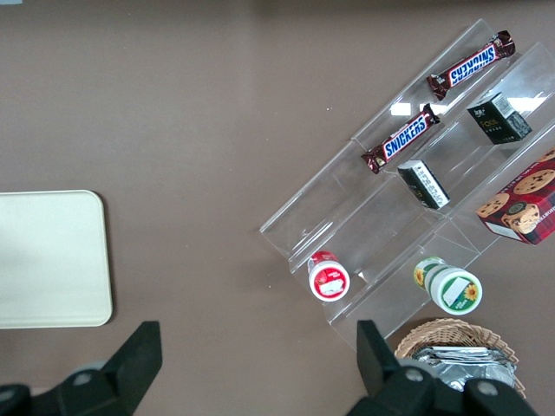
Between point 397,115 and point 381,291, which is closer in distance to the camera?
point 381,291

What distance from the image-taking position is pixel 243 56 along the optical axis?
0.59 metres

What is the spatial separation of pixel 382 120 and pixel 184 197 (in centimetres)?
37.7

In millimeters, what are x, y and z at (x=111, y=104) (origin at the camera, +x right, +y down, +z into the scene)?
(-300, -177, 606)

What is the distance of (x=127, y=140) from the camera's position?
612 millimetres

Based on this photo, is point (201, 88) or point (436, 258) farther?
point (201, 88)

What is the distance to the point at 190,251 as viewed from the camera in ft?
2.07

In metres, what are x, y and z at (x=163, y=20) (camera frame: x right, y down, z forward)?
(-0.202, -0.315, 0.588)

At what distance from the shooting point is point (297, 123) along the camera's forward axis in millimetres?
605

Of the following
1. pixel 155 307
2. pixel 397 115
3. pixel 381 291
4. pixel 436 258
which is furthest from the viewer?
pixel 155 307

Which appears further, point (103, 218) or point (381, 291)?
point (103, 218)

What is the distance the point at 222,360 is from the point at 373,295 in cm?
31.3

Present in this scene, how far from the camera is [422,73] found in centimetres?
59.2

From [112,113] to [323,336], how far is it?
1.821ft

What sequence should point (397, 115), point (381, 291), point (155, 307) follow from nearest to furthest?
point (381, 291), point (397, 115), point (155, 307)

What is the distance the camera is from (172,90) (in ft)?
1.98

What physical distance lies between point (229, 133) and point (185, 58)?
14.7 centimetres

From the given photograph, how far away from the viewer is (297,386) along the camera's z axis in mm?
656

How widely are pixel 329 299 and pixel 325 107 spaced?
1.104ft

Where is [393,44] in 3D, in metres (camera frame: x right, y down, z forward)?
(0.188, -0.274, 0.589)

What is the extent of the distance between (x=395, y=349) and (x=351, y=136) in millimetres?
399

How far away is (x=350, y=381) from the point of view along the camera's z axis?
655 millimetres

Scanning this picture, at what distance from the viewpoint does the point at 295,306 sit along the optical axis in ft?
2.09
